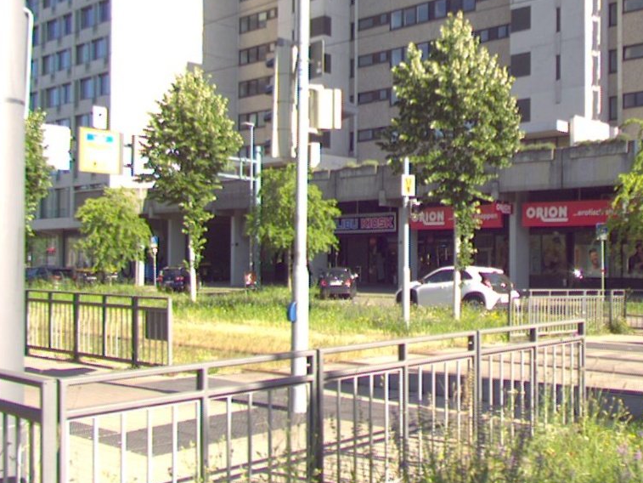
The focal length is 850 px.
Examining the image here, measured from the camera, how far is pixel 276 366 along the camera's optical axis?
12.7 meters

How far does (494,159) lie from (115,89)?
174 feet

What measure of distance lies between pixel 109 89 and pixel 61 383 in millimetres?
59236

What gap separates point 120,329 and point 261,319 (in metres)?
3.22

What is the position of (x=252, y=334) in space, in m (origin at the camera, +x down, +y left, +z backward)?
(1.88, 1.39, -17.77)

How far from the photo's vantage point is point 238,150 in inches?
1067

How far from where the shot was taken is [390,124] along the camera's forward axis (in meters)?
61.8

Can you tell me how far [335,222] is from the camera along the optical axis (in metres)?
42.6

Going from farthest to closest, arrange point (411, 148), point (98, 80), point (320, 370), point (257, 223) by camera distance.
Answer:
point (98, 80)
point (257, 223)
point (411, 148)
point (320, 370)

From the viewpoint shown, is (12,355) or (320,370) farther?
(12,355)

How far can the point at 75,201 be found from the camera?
64.3m

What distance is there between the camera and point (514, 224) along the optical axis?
40.4 m

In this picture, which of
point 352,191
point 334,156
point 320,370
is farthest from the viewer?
point 334,156

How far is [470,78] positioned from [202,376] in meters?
10.4

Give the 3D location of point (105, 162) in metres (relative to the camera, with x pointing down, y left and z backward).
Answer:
(-3.44, 9.55, -39.00)

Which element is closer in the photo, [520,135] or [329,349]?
[329,349]

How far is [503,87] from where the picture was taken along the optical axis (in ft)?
60.8

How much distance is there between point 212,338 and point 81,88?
5875cm

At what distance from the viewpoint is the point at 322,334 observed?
17581mm

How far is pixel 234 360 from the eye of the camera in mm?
12988

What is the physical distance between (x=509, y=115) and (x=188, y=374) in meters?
10.9

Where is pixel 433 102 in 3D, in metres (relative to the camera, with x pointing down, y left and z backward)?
(-3.14, -2.63, -19.50)

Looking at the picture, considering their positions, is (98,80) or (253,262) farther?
(98,80)
